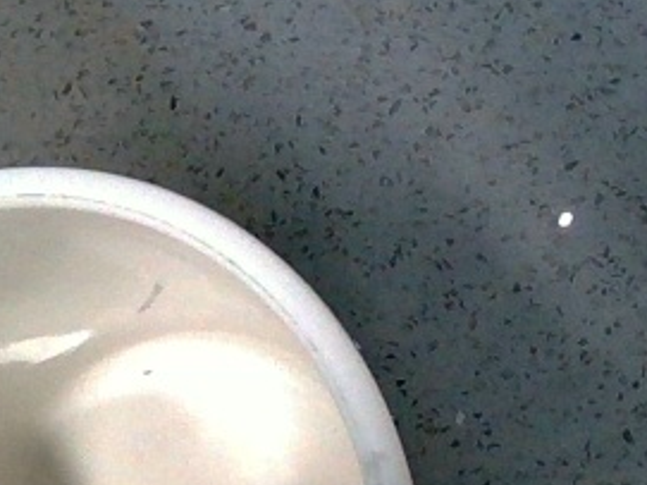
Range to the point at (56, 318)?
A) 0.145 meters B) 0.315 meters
A) 0.145 meters

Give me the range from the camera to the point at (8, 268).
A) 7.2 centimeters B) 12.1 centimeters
B) 12.1 centimeters

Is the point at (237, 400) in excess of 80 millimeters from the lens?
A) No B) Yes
B) Yes

